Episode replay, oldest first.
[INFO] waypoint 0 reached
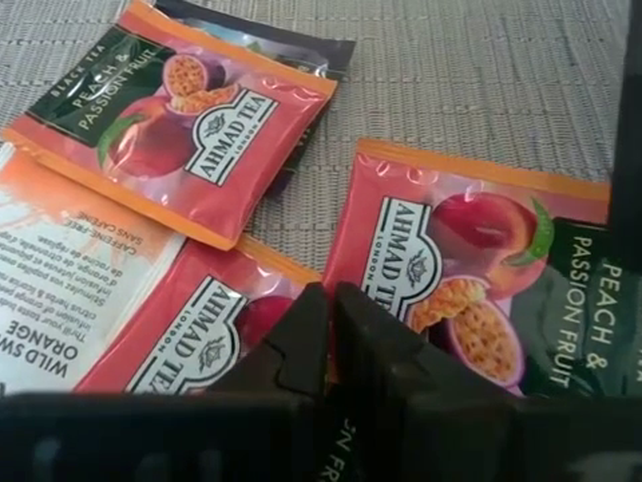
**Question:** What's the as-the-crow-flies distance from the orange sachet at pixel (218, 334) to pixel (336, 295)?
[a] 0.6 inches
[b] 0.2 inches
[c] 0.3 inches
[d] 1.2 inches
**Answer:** d

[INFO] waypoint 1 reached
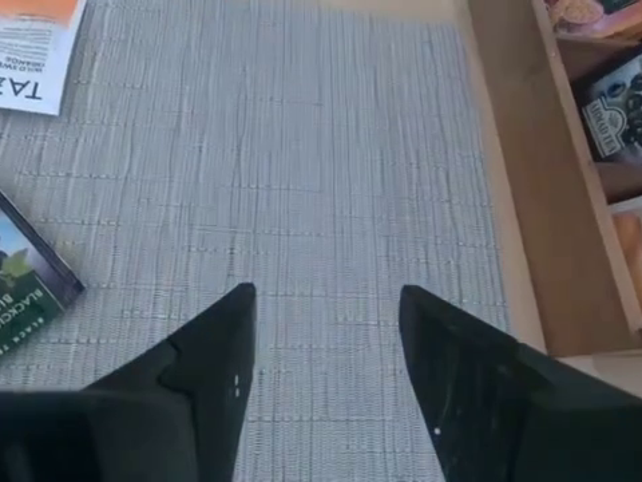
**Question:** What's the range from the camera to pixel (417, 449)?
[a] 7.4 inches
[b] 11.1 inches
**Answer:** a

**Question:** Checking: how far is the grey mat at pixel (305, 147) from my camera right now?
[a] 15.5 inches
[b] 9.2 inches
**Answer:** b

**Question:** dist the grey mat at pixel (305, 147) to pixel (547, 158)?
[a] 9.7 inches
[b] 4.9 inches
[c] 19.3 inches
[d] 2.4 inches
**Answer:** b

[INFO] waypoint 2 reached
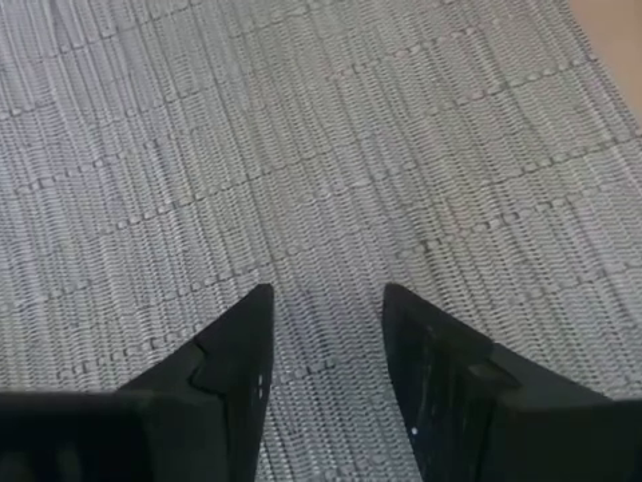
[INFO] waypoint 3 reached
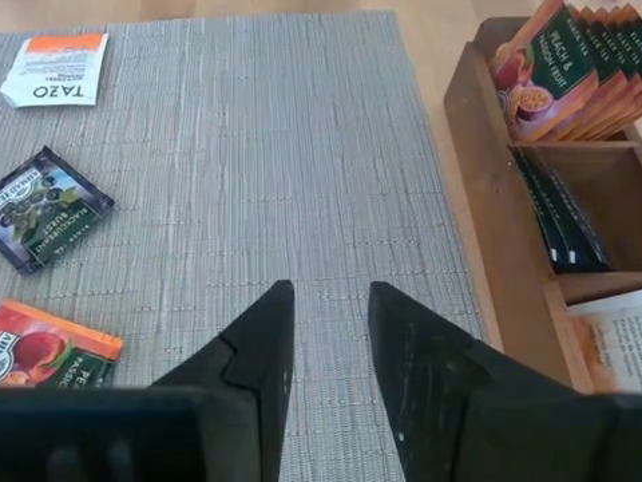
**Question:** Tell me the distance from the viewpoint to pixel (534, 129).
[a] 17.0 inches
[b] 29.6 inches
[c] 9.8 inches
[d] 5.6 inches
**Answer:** c

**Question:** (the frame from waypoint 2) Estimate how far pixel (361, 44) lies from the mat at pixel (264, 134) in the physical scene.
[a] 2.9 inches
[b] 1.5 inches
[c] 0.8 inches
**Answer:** b

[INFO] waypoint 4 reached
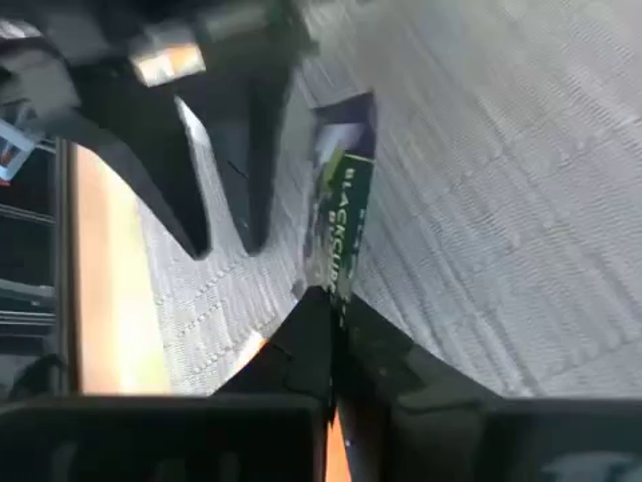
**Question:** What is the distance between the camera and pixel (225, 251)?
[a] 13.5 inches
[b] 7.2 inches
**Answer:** b

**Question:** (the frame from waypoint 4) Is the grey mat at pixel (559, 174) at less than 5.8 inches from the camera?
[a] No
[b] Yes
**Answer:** b

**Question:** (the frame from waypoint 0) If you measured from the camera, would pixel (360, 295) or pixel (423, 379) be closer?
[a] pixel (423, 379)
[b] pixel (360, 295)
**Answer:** a

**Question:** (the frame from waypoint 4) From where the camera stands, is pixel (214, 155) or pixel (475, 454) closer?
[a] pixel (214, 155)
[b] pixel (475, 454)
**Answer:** b

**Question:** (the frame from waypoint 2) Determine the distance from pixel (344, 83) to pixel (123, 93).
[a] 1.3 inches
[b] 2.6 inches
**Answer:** b

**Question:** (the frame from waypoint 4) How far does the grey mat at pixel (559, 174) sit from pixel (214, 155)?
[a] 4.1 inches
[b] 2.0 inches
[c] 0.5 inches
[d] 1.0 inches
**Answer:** a

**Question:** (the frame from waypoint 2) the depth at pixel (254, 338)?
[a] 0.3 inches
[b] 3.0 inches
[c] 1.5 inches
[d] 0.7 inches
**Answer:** b

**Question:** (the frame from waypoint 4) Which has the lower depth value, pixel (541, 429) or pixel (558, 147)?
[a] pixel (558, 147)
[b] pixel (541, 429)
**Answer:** b

